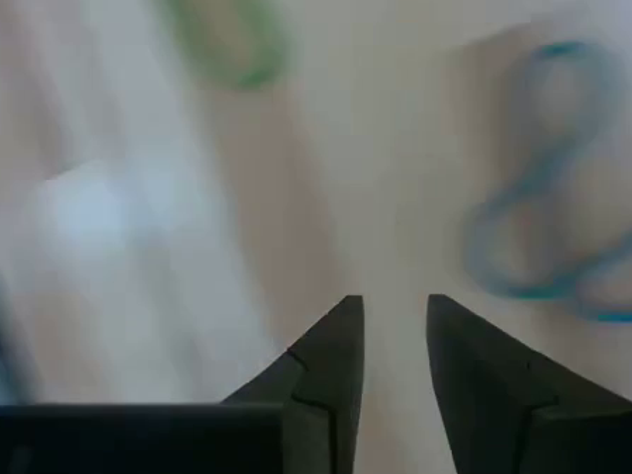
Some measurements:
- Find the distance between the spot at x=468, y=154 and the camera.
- ~5 inches
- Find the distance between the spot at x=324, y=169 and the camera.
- ~6 inches
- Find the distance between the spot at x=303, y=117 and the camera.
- ~6 inches
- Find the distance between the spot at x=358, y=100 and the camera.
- ~6 inches
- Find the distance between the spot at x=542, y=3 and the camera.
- ~5 inches
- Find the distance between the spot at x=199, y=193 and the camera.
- ~7 inches
